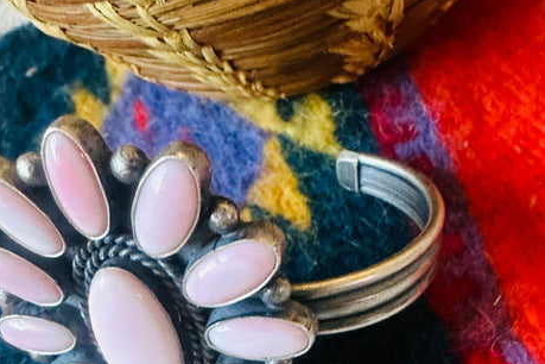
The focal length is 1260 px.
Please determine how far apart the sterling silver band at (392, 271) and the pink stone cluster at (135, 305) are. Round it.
4 cm.
